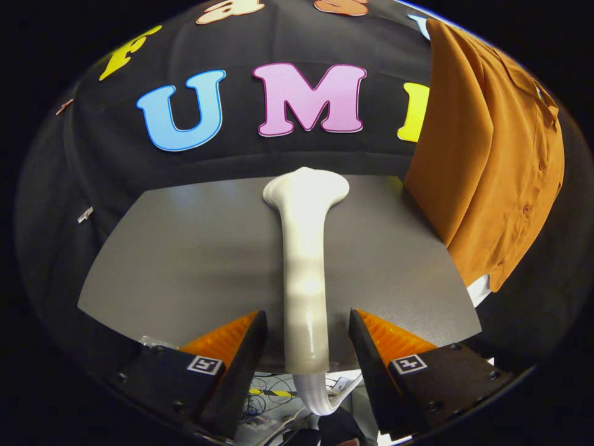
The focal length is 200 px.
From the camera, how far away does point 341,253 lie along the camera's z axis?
0.22m

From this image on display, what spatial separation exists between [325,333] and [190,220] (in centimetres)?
24.6

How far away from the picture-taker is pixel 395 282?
0.18 m

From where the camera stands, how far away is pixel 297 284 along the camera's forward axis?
0.15 metres

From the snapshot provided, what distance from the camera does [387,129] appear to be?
1.988 feet

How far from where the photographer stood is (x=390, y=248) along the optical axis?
216 mm

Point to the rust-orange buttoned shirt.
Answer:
[488, 161]

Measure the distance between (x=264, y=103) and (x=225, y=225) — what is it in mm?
507

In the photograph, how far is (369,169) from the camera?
71.1 cm

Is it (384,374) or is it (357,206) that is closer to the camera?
(384,374)

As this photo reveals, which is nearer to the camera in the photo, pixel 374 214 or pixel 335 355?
pixel 335 355

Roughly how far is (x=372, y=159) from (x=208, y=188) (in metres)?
0.59

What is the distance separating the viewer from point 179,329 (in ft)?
0.49

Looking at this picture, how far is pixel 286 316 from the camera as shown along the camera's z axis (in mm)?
141

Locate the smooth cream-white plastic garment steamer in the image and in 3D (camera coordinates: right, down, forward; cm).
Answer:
(305,260), at (0.7, 3.7, 17.1)

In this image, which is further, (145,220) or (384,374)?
(145,220)

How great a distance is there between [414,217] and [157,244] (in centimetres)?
36.6

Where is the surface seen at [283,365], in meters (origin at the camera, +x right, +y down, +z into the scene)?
(-0.014, 0.133, 0.127)

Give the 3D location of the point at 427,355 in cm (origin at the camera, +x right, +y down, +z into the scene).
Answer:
(5.9, 6.9, 5.8)

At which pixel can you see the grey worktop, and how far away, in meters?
(188, 260), 0.215 meters
